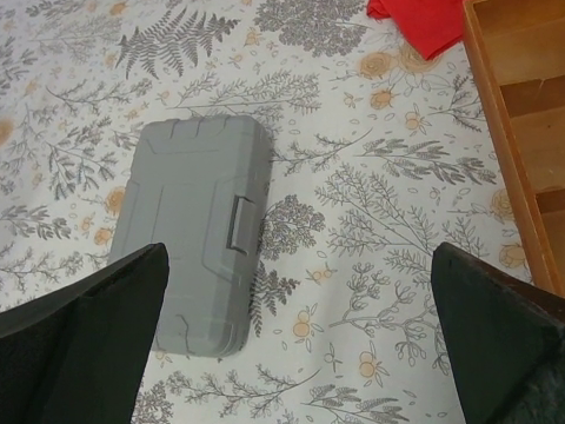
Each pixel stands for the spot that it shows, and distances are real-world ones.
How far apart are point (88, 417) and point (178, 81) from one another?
1.456ft

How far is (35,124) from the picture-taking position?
55.0 cm

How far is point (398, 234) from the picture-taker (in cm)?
36.0

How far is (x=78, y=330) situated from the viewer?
9.3 centimetres

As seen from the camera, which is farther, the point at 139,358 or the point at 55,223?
the point at 55,223

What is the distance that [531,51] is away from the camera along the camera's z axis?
36.9 cm

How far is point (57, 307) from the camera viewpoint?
92mm

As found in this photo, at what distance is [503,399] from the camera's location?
0.096 meters

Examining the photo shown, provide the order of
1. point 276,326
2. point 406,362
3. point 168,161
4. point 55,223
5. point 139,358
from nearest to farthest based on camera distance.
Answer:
point 139,358, point 406,362, point 276,326, point 168,161, point 55,223

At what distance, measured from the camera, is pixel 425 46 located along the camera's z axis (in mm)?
403

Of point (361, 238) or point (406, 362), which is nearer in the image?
point (406, 362)

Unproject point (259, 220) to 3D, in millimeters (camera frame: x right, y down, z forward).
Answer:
(-19, 7, 393)

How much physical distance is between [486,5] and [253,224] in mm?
257

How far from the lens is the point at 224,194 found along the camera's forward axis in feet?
1.209

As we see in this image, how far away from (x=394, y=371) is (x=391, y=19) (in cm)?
31.7

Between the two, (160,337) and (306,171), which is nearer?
(160,337)

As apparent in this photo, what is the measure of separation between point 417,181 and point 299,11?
0.232 meters

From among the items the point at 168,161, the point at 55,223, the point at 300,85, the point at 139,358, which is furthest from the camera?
the point at 55,223

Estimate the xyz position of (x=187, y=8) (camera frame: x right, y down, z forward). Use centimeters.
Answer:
(-11.0, -23.7, 53.2)

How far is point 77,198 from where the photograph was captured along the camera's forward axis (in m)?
0.486

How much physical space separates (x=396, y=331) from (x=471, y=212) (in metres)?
0.107

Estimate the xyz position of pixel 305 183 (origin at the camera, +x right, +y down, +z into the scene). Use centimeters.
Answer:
(2.0, -2.5, 40.3)

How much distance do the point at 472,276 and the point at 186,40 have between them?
479 mm
